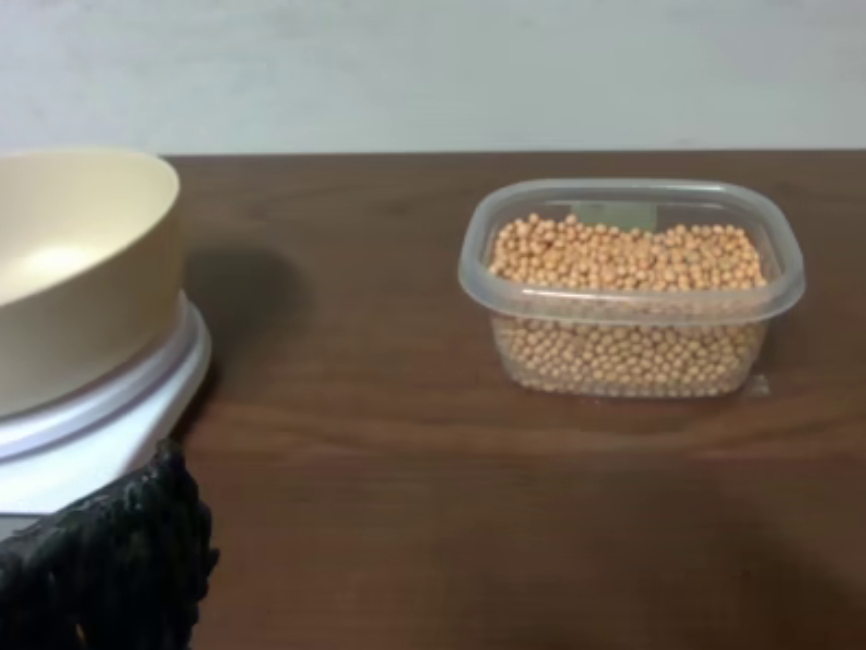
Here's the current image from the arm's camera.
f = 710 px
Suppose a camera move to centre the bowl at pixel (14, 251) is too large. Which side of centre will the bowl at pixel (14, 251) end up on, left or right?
right
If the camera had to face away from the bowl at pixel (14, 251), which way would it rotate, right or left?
right
